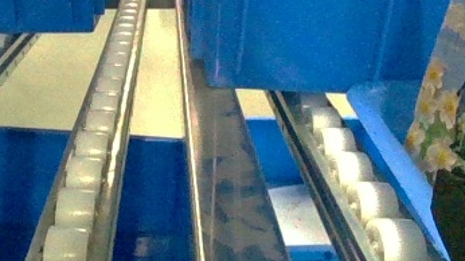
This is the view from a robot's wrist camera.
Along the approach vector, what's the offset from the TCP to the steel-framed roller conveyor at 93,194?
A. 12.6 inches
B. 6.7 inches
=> B
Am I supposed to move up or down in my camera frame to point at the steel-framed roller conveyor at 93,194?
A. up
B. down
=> B
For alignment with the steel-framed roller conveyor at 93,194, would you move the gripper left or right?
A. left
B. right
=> A
